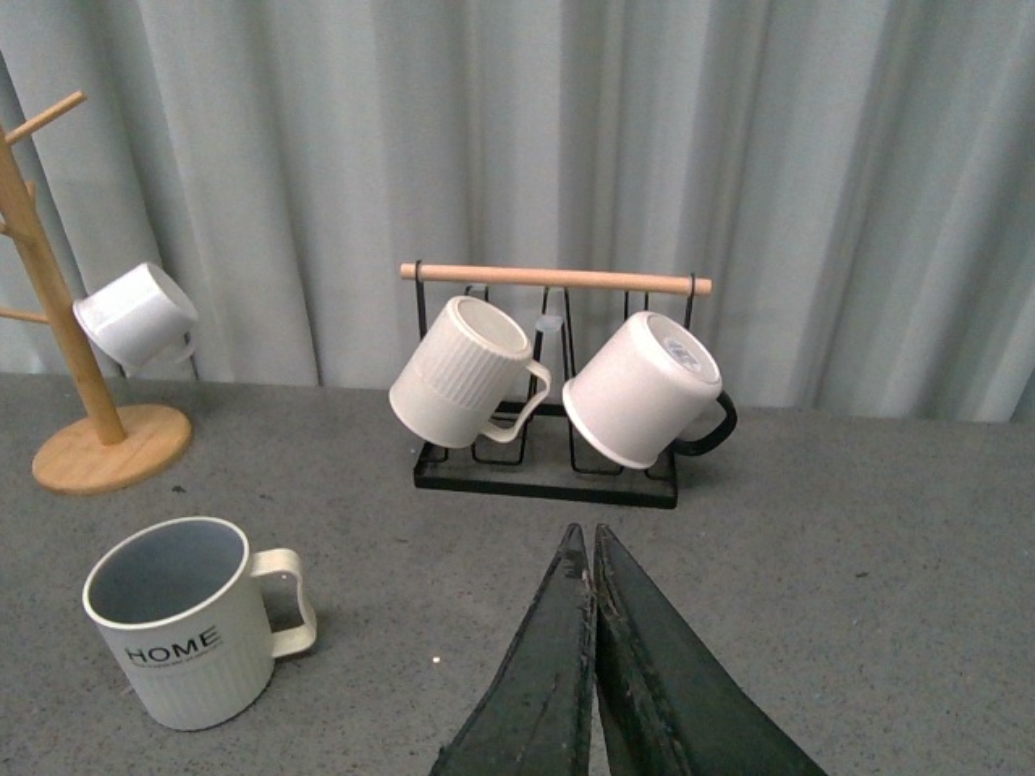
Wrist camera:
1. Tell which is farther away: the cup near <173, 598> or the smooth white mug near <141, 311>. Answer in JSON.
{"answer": "smooth white mug"}
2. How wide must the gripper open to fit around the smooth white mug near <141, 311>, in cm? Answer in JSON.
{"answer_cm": 8.2}
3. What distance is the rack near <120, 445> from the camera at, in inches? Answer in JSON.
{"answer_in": 23.5}
